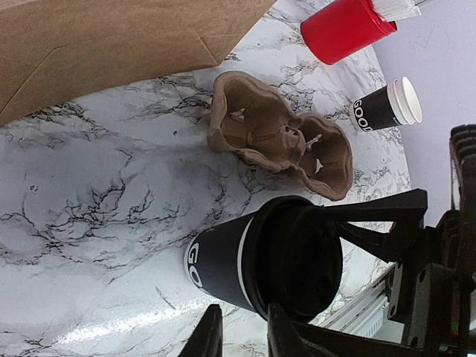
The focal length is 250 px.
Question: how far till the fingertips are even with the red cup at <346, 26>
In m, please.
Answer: I'd say 0.357 m.

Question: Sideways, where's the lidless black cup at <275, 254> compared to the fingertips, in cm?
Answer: From here, 1.7 cm right.

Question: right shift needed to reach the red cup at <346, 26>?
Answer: yes

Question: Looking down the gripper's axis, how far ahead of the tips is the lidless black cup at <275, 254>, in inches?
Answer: 1.8 in in the pointing direction.

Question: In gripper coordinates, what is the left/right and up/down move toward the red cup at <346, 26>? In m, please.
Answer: The gripper should go 0.172 m right and 0.184 m up.

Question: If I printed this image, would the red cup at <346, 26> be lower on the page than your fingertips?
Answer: No.

